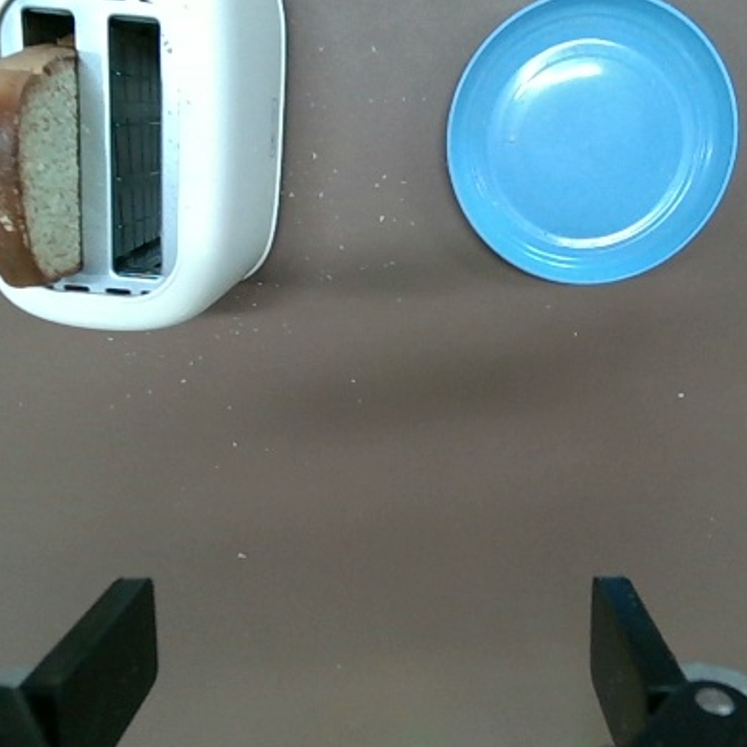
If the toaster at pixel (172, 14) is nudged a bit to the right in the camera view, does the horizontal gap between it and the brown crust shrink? no
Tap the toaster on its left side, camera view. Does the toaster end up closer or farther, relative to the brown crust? farther
